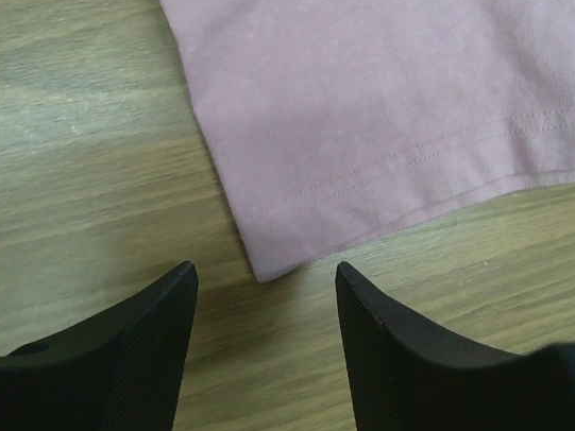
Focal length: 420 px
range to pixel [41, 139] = 5 inches
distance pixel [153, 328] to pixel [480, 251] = 6 inches
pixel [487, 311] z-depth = 8 inches
